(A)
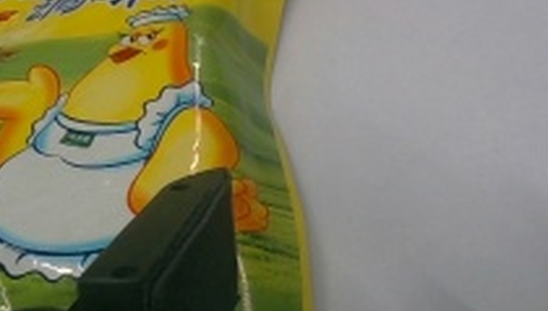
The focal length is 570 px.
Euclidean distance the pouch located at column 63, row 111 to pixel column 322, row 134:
63 mm
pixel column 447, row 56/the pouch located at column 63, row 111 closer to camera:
The pouch located at column 63, row 111
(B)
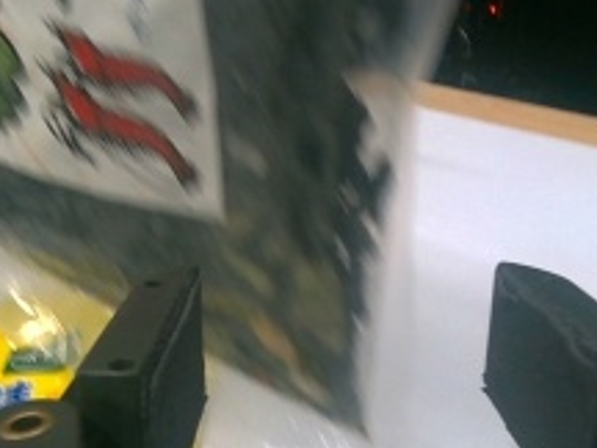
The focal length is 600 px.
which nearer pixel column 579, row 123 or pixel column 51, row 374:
Pixel column 51, row 374
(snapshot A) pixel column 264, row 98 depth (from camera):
158 mm
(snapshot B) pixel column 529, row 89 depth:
1767 mm
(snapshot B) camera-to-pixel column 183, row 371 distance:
84 mm
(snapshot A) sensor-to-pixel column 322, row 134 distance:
156 mm
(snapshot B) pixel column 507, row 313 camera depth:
97 mm
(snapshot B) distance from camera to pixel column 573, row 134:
451 mm
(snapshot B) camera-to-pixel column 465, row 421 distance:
223 mm
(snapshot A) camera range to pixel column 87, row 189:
127 mm
